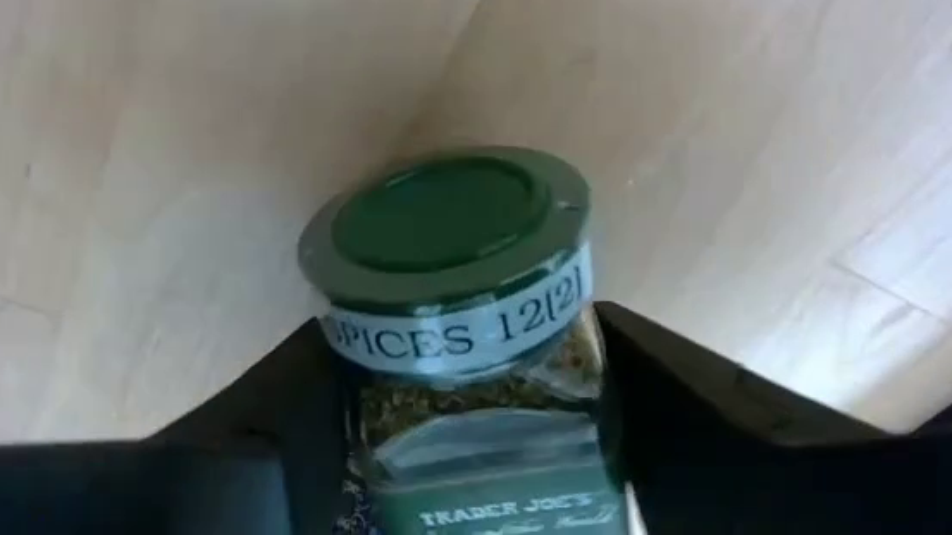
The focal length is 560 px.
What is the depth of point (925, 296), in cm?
12.5
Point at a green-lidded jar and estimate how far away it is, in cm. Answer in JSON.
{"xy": [445, 260], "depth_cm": 7.5}
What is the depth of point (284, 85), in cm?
9.7
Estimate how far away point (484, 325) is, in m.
0.071
